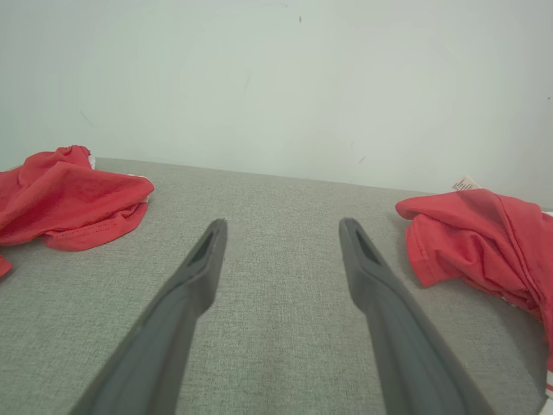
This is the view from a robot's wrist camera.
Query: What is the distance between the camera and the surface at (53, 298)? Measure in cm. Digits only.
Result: 21.0
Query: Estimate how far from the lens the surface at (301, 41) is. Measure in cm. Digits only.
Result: 53.3
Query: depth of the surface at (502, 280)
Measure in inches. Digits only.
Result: 9.1
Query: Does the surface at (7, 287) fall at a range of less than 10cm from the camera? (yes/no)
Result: no
